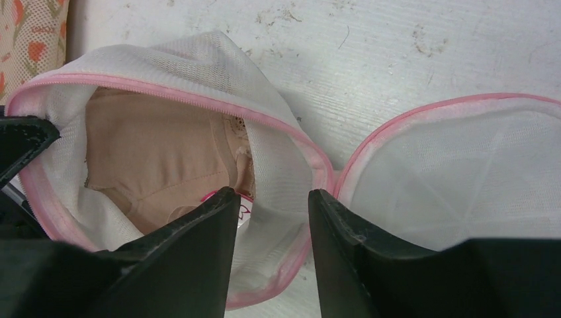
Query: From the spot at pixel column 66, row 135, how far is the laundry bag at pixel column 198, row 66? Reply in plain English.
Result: I get 8.4 cm.
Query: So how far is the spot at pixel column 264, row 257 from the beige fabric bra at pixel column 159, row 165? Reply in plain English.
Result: ~9.1 cm
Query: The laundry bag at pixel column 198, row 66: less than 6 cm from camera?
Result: No.
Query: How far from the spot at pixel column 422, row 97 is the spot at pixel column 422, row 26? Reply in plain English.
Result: It comes to 4.9 cm.
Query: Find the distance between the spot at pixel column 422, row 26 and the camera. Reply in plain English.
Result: Its depth is about 19.5 cm.
